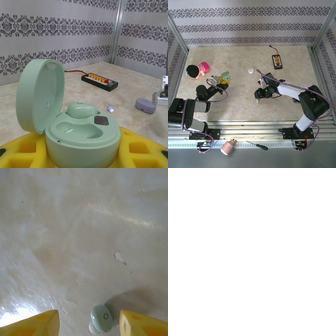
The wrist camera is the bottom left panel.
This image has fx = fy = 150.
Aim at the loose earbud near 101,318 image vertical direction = Down.
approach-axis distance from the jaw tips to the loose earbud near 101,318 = 16 millimetres.
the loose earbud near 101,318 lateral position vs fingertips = Right by 9 millimetres.
